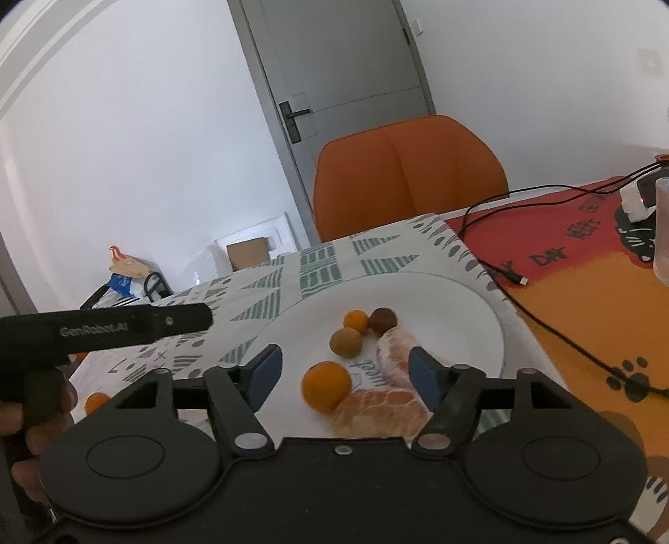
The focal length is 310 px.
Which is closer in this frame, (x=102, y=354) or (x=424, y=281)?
(x=424, y=281)

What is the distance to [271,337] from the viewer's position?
0.277 meters

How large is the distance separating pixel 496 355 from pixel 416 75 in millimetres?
1709

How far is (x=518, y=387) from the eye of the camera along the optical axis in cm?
7.3

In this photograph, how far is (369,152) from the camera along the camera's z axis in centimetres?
73.1

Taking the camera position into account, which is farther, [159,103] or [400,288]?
[159,103]

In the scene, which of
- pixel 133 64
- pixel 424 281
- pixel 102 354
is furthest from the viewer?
pixel 133 64

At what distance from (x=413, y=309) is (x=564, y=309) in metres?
0.148

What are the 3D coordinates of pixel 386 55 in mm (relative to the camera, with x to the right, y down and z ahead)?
(230, -1181, 1355)

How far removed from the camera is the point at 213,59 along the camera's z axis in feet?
4.220

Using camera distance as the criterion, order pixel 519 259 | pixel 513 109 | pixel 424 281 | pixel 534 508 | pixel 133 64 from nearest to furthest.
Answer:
pixel 534 508
pixel 424 281
pixel 519 259
pixel 513 109
pixel 133 64

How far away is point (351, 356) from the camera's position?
0.261 meters

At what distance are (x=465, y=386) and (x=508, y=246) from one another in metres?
0.341

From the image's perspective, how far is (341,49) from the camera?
4.357 feet

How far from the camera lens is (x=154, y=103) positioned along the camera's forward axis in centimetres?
134.7

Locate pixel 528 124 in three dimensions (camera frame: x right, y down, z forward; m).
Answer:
(0.590, -0.489, 0.785)

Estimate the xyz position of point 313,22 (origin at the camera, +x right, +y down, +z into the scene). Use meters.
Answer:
(-0.162, -1.345, 1.243)

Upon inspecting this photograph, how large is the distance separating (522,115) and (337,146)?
2.064 feet

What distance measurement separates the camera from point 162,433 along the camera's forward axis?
0.172 ft

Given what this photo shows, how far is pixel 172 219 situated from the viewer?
5.475 ft

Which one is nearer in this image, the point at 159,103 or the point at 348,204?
the point at 348,204

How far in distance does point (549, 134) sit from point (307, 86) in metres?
1.211

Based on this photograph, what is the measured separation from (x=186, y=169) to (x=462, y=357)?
70.72 inches
